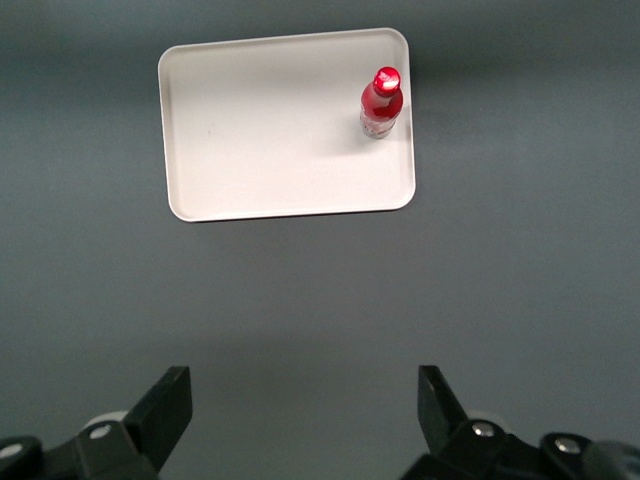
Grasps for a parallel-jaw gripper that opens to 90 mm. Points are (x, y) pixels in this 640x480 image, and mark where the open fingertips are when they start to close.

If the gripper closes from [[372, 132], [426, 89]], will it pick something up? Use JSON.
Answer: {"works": false, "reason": "misses"}

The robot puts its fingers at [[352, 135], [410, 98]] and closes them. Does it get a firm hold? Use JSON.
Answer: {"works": false, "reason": "slips"}

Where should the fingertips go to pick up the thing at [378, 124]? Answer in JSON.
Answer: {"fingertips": [[359, 101], [411, 90]]}

